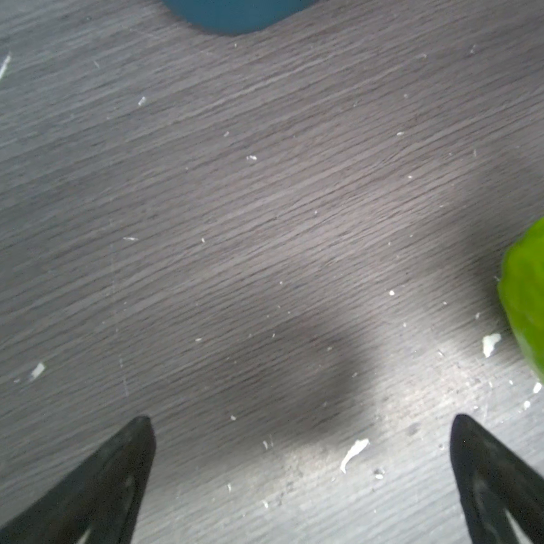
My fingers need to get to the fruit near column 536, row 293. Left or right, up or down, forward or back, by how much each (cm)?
8.2 cm right, 3.2 cm up and 2.6 cm forward, relative to the hand.

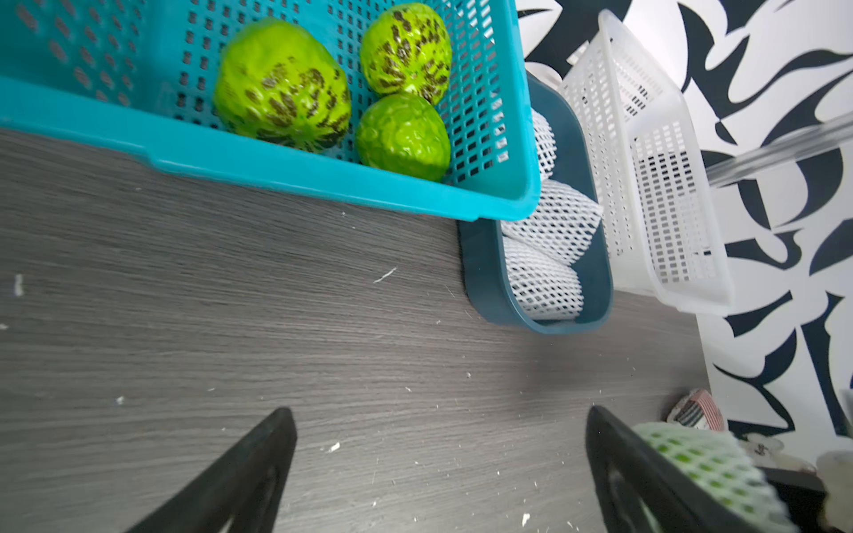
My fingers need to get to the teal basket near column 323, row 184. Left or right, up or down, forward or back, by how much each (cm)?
4.6 cm left, 5.8 cm up and 6.0 cm forward, relative to the hand.

